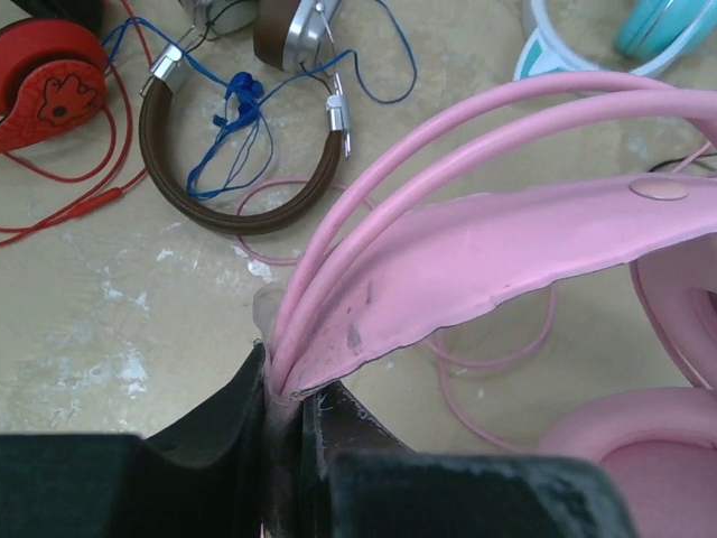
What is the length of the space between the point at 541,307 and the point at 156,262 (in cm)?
29.9

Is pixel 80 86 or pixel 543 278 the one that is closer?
pixel 543 278

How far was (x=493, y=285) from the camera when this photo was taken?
0.095m

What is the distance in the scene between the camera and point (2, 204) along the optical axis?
0.353 m

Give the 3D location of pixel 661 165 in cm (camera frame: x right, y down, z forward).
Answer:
(24.0, -8.2, 40.0)

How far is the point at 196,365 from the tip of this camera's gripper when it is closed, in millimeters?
234

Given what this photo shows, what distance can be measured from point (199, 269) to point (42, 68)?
167 millimetres

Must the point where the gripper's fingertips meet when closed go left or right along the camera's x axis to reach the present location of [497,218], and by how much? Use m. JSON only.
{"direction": "right", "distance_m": 0.048}

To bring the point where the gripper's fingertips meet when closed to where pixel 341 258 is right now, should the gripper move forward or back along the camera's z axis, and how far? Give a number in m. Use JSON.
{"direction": "back", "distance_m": 0.039}

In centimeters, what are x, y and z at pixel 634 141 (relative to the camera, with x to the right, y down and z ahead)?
(22.2, -10.2, 40.4)

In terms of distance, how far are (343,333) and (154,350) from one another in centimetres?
29.5

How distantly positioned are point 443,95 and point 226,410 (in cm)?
35.9

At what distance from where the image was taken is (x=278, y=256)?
36.8cm

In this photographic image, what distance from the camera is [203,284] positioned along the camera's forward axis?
360mm

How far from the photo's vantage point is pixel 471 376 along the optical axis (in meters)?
0.370

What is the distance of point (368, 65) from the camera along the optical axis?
39.2cm

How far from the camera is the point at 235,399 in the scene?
9.5 centimetres

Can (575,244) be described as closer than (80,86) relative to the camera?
Yes

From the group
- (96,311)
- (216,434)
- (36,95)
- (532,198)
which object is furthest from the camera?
(96,311)

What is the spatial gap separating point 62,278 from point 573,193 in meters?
0.367

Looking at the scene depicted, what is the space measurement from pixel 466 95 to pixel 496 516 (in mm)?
404

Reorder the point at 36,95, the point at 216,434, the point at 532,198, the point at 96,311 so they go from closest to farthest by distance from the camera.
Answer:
1. the point at 216,434
2. the point at 532,198
3. the point at 36,95
4. the point at 96,311

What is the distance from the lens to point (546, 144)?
1.303 feet

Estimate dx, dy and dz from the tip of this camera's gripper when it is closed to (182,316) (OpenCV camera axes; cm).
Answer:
(-11.5, 1.0, 20.9)

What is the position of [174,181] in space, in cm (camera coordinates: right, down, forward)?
(-13.5, -6.4, 34.2)

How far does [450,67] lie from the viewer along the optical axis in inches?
15.66

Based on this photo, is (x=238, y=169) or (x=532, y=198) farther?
(x=238, y=169)
